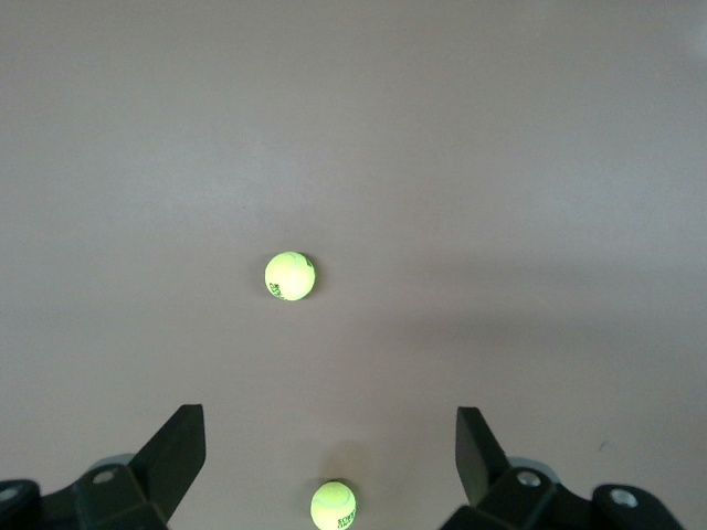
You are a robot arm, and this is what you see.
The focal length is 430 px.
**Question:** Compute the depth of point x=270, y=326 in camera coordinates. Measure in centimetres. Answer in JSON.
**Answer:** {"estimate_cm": 64.1}

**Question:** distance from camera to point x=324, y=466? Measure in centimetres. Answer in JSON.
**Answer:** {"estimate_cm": 66.6}

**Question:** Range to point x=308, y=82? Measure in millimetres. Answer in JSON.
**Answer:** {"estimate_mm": 600}

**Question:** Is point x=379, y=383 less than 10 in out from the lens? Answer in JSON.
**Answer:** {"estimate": false}

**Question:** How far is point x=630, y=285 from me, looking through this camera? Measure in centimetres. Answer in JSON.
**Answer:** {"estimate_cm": 63.0}

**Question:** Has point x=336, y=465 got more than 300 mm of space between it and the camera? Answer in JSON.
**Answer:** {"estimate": true}

